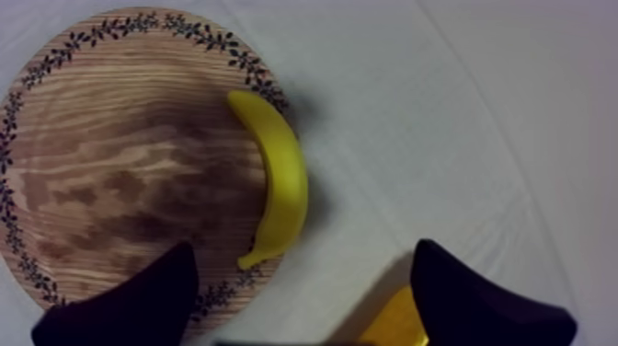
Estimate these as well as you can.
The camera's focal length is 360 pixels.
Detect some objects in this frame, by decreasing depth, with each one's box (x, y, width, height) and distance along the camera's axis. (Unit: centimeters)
- yellow banana: [227, 91, 81, 179], 28.1 cm
- round wooden plate: [0, 8, 287, 325], 27.6 cm

